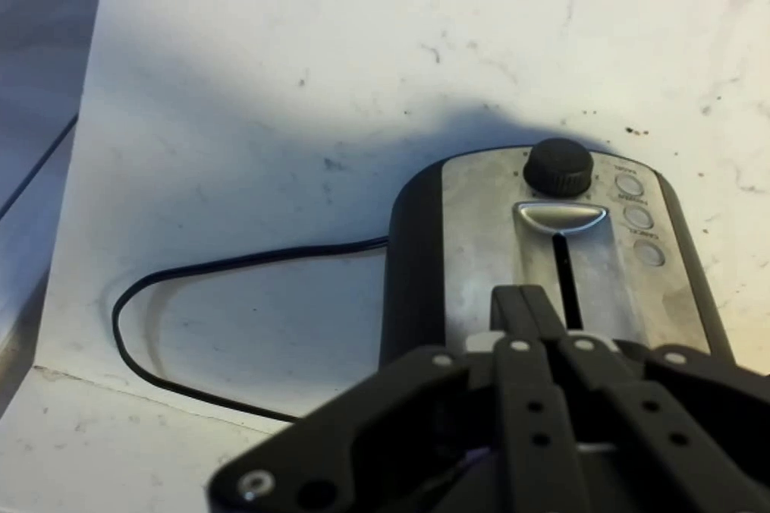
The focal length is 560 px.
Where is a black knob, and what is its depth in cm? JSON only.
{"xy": [559, 168], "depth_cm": 22.9}
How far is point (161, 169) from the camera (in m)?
0.30
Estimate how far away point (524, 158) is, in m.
0.25
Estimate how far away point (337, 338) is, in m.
0.41
